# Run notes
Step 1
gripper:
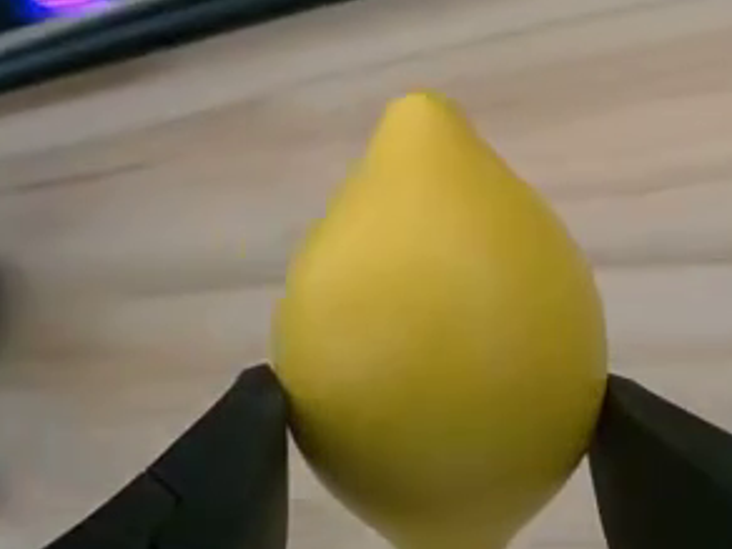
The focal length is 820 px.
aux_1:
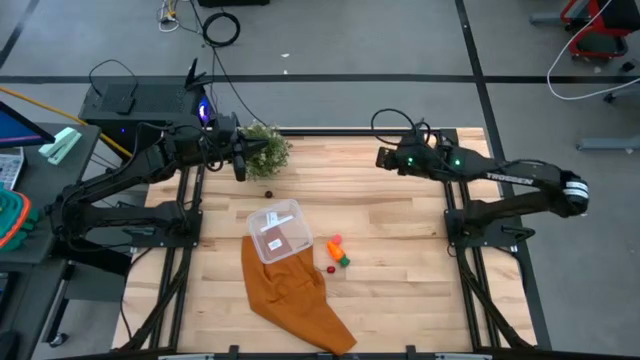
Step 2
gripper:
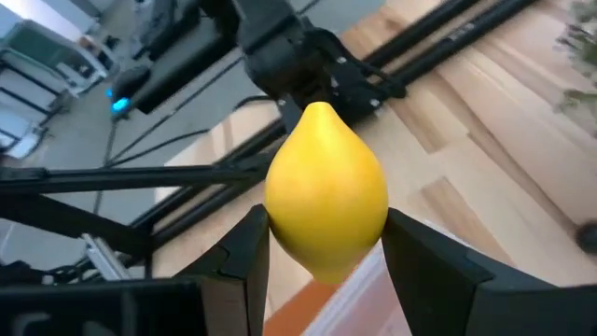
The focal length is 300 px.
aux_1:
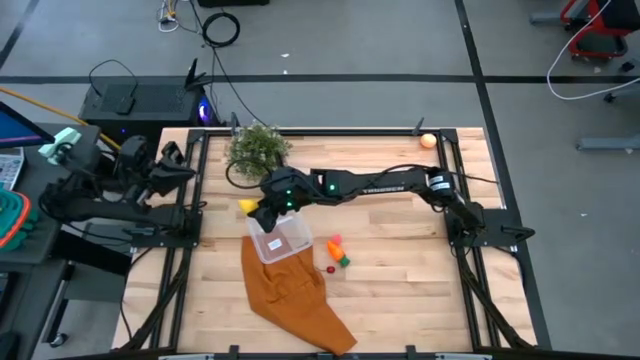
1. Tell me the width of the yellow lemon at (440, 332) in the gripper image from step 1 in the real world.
4 centimetres.
